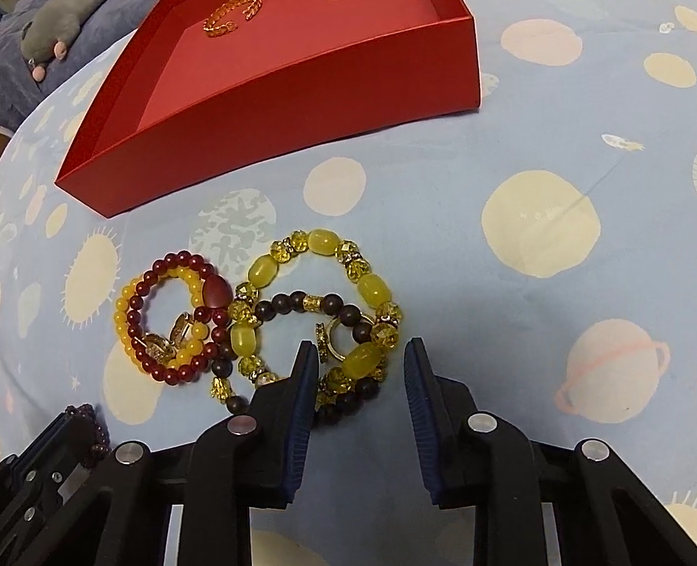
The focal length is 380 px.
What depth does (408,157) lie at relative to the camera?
0.157 metres

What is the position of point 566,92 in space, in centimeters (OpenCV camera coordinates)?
(10.4, -9.0, 14.2)

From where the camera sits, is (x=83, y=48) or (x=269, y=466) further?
(x=83, y=48)

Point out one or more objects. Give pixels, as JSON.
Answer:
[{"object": "yellow-green bracelet", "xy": [318, 302]}, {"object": "dark brown bead bracelet", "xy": [355, 393]}, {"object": "dark red bead bracelet", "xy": [178, 320]}]

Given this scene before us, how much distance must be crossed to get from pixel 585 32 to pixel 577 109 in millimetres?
73

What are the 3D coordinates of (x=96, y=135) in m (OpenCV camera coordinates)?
(-0.177, -0.099, 0.205)

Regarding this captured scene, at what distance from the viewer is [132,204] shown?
0.205 m

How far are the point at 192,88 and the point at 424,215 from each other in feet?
0.697

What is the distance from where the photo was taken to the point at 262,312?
0.149m

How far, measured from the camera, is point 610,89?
0.135 m

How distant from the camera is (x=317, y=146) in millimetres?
175

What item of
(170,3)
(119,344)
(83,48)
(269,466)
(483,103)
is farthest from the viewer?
(83,48)

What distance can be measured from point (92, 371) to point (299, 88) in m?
0.187

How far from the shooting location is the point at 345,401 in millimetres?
126

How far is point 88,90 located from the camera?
13.83 inches

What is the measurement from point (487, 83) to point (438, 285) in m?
0.108

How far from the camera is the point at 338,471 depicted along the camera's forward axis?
0.121 m

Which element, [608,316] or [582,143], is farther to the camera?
[582,143]
